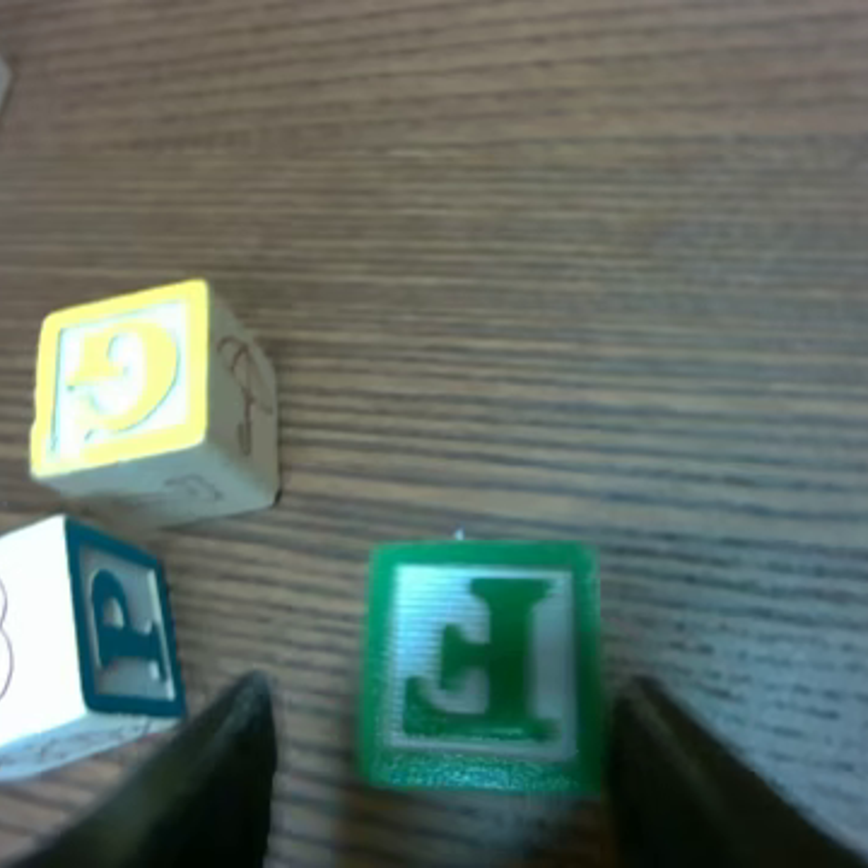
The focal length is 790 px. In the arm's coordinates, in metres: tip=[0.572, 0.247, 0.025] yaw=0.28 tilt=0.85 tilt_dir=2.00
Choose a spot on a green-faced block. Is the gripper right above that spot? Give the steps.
Green-faced block: pixel (476, 669)
Where the gripper would land: (436, 718)
Gap right in the picture ≈ 0.005 m
Gap up in the picture ≈ 0.005 m
Picture right, in the arm's axes = (cos(yaw), sin(yaw)) = (cos(0.28), sin(0.28)) = (0.961, 0.276)
Picture up, in the arm's axes = (-sin(yaw), cos(yaw)) = (-0.276, 0.961)
Move = gap right × picture right + gap up × picture up = 0.005 × (0.961, 0.276) + 0.005 × (-0.276, 0.961) = (0.003, 0.006) m
New position = tip + move = (0.572, 0.247) + (0.003, 0.006) = (0.575, 0.253) m
Distance to move = √(0.003² + 0.006²) = 0.007 m
Lined up (within 0.02 m)? 0.007 < 0.02, so yes
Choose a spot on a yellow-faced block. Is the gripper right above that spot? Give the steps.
Yellow-faced block: pixel (145, 399)
Where the gripper would land: (436, 718)
Gap right in the picture ≈ -0.046 m
Gap up in the picture ≈ 0.046 m
Picture right, in the arm's axes = (cos(yaw), sin(yaw)) = (cos(0.28), sin(0.28)) = (0.961, 0.276)
Picture up, in the arm's axes = (-sin(yaw), cos(yaw)) = (-0.276, 0.961)
Move = gap right × picture right + gap up × picture up = -0.046 × (0.961, 0.276) + 0.046 × (-0.276, 0.961) = (-0.057, 0.032) m
New position = tip + move = (0.572, 0.247) + (-0.057, 0.032) = (0.515, 0.279) m
Distance to move = √((-0.057)² + 0.032²) = 0.065 m
Lined up (within 0.02 m)? 0.065 ≥ 0.02, so no
